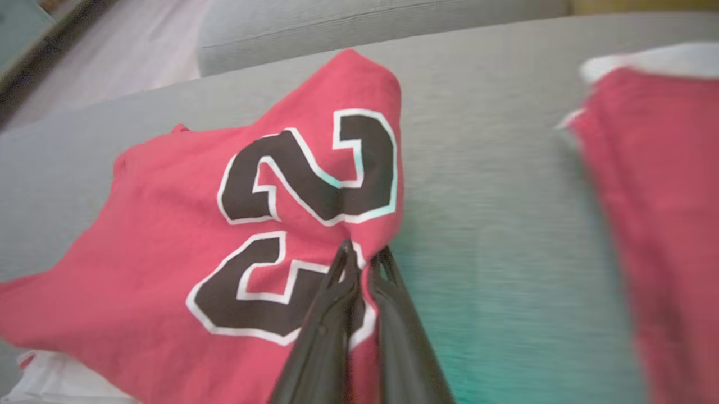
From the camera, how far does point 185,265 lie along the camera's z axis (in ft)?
0.466

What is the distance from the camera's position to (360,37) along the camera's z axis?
359mm

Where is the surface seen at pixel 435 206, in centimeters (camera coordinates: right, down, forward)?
(4.2, -1.0, 15.4)

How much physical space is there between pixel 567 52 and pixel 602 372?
21.3 cm

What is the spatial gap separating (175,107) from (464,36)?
0.902ft

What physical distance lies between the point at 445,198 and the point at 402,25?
11.98 inches

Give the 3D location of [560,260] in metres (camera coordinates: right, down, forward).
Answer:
(0.095, 0.017, 0.129)

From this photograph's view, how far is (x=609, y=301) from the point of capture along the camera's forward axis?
0.117 metres

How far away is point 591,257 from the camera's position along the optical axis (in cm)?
12.7

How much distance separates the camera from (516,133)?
16.9cm

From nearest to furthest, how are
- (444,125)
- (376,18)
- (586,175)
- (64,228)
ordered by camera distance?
(586,175)
(444,125)
(64,228)
(376,18)

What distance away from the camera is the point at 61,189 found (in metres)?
0.234

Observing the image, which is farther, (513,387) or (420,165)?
(420,165)

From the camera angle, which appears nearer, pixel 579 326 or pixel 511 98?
pixel 579 326

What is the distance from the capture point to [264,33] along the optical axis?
15.07 inches

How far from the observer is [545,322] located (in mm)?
119

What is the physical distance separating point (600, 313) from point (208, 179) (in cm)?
19.9

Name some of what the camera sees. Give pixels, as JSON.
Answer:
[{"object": "black numerals", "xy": [304, 174]}]
